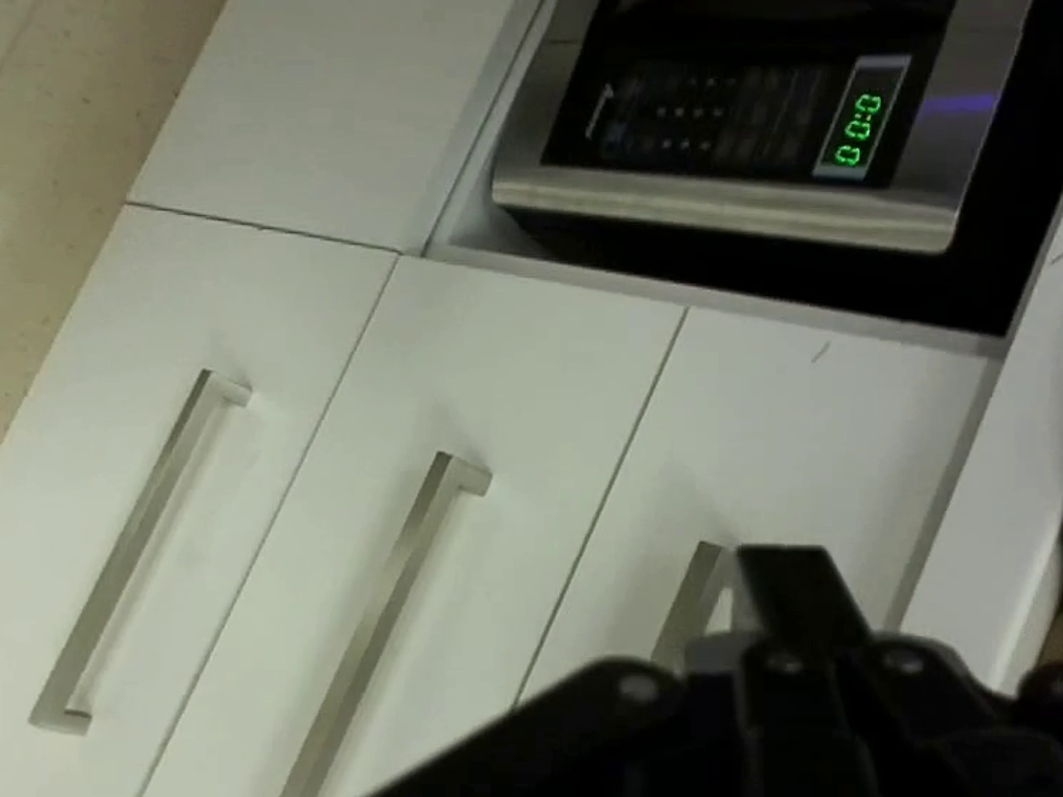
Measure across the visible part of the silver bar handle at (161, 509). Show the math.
Physical span ≈ 24.5 cm
Edges: (54, 729), (227, 377)
Span in the image = √((227 - 54)² + (729 - 377)²) = 392 px
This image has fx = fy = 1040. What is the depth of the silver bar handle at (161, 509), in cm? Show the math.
Distance = focal length × physical span / span in the image = 1040 × 24.5 / 392 = 65.0 cm
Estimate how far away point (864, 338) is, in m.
0.471
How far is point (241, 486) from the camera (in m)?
0.655
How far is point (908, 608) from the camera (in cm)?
37.7
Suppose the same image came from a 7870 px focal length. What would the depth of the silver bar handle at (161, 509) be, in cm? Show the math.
Distance = focal length × physical span / span in the image = 7870 × 24.5 / 392 = 491.9 cm
